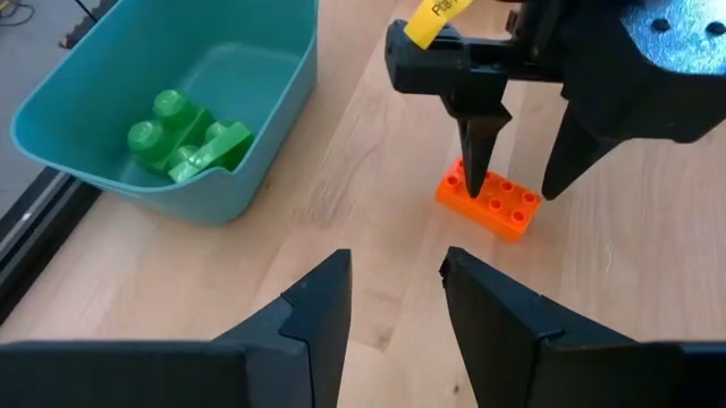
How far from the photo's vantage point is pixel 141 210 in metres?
0.28

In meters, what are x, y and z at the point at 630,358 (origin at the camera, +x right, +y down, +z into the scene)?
(0.029, 0.017, 0.040)

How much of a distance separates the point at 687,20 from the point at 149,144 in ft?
0.97

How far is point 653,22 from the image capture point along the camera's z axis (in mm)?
123

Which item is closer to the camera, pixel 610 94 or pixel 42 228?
pixel 610 94

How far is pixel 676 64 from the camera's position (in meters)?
0.12

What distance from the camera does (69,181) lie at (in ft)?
0.92

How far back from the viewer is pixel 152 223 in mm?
274

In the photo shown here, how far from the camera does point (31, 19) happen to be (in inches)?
68.10

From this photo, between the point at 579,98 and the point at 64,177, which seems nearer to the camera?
the point at 579,98

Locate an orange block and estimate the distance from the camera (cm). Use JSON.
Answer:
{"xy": [492, 201], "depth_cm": 24.5}

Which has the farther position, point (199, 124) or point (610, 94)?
point (199, 124)

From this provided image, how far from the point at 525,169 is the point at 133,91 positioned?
0.31m

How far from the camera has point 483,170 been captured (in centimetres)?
21.4

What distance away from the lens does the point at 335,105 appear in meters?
0.32

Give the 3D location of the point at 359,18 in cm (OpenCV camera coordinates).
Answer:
(-0.7, -18.9, 36.6)

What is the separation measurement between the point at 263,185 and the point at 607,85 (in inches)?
8.92

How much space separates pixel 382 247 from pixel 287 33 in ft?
0.68

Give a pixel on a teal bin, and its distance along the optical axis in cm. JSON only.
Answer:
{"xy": [237, 135], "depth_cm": 26.3}
